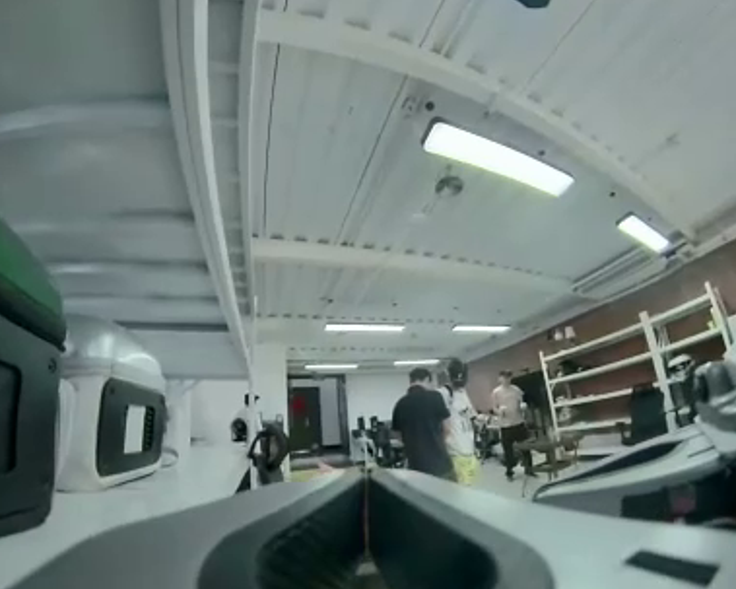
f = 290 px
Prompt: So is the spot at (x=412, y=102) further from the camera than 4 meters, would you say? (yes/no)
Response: No

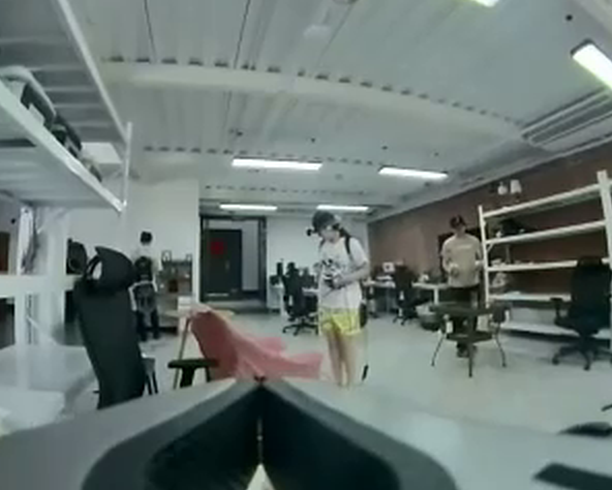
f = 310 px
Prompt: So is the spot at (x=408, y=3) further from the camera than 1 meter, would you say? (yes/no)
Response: Yes

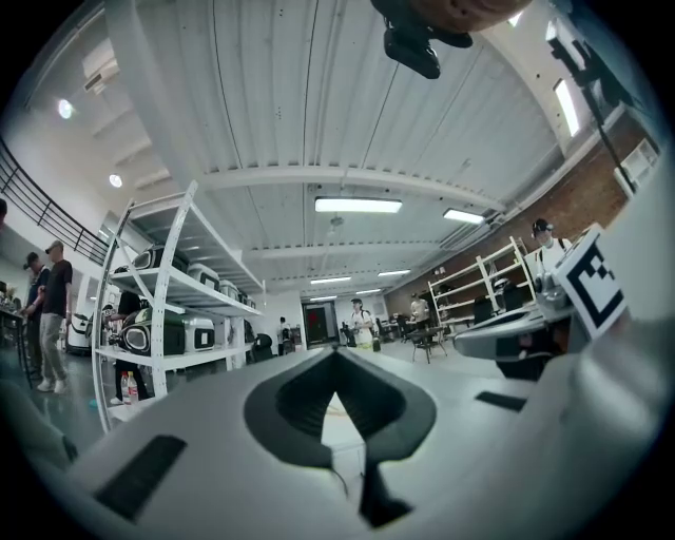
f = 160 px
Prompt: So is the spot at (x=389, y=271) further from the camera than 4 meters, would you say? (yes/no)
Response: Yes

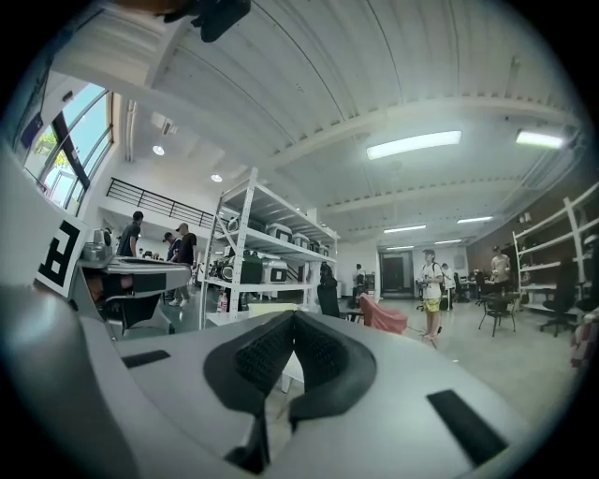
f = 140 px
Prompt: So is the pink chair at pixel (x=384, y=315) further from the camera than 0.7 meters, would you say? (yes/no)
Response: Yes

